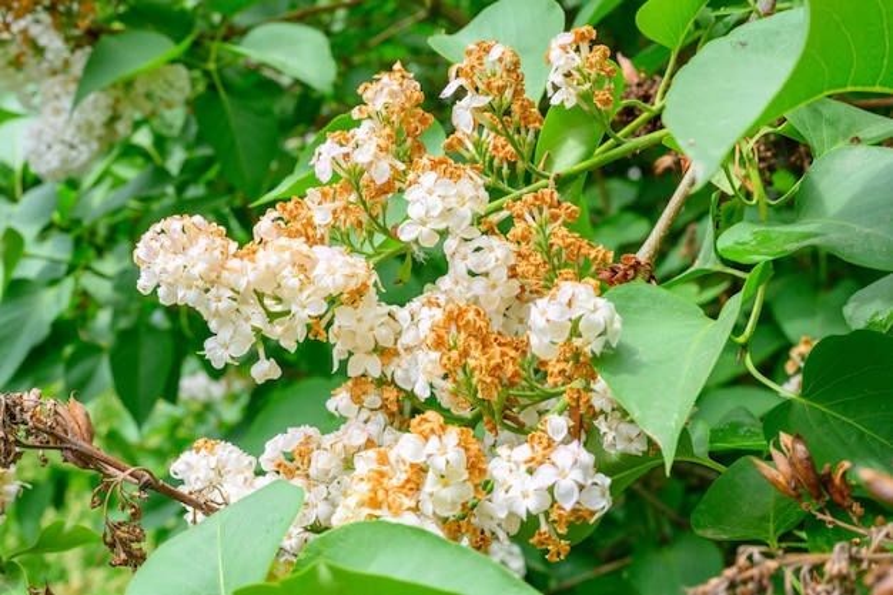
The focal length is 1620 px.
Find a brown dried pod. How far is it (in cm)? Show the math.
Location: (802, 464)
Endpoints: (783, 433), (820, 501)
Apparent size = √((820 - 783)² + (501 - 433)²) = 77 px
True size ≈ 1.5 cm
Distance = focal length · true size / apparent size = 1620 · 1.5 / 77 = 31.6 cm
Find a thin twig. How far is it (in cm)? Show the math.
Location: (666, 219)
Endpoints: (644, 261), (694, 167)
Apparent size = √((694 - 644)² + (261 - 167)²) = 106 px
True size ≈ 2.7 cm
Distance = focal length · true size / apparent size = 1620 · 2.7 / 106 = 41.3 cm
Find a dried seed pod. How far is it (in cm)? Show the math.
Location: (785, 470)
Endpoints: (771, 444), (799, 498)
Apparent size = √((799 - 771)² + (498 - 444)²) = 61 px
True size ≈ 1.2 cm
Distance = focal length · true size / apparent size = 1620 · 1.2 / 61 = 31.9 cm
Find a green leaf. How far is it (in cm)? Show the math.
Location: (662, 357)
Endpoints: (666, 470), (669, 291)
Apparent size = √((669 - 666)² + (470 - 291)²) = 179 px
True size ≈ 3.7 cm
Distance = focal length · true size / apparent size = 1620 · 3.7 / 179 = 33.5 cm
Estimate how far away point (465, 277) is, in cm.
36.7
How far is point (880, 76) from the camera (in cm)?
34.2
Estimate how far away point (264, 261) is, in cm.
36.3
